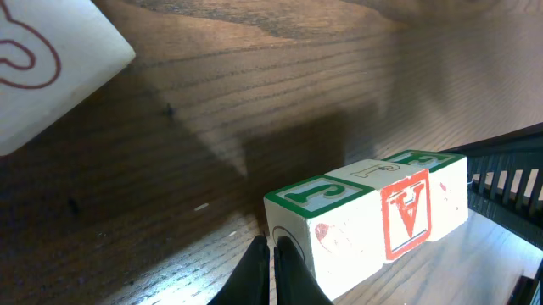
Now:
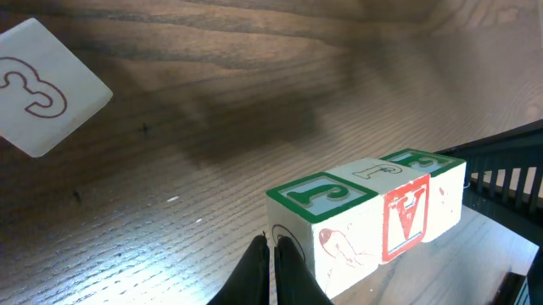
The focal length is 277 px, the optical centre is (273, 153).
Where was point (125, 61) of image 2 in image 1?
[146, 12]
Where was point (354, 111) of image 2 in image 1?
[405, 101]
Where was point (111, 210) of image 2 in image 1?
[121, 224]
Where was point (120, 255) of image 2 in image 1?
[132, 284]
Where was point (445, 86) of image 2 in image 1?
[489, 78]
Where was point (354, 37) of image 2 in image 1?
[411, 11]
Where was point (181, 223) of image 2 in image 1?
[211, 238]
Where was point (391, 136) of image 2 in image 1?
[437, 132]
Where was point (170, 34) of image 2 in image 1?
out of view
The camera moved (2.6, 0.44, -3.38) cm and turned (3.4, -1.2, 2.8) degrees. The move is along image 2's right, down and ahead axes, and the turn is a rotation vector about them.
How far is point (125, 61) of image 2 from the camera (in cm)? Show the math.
Same point in image 1: (146, 12)
Lens distortion: small
Corrected for the turn = (146, 12) rotated by (-3.4, 1.2, -2.8) degrees = (150, 39)
Parallax in x = 150 - 125 = 25 px
Pixels from centre = 150 - 273 = -123 px
Depth = (focal length * move right - pixels from centre * move ahead) / parallax = (277 * 2.6 - (-123) * (-3.38)) / 25 = (720.2 - 415.74) / 25 = 304.46 / 25 = 12.2 cm
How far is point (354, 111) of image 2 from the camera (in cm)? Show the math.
Same point in image 1: (405, 101)
Lens distortion: small
Corrected for the turn = (405, 101) rotated by (-3.4, 1.2, -2.8) degrees = (409, 111)
Parallax in x = 409 - 354 = 55 px
Pixels from centre = 409 - 273 = 136 px
Depth = (focal length * move right - pixels from centre * move ahead) / parallax = (277 * 2.6 - 136 * (-3.38)) / 55 = (720.2 - (-459.68)) / 55 = 1179.88 / 55 = 21.5 cm
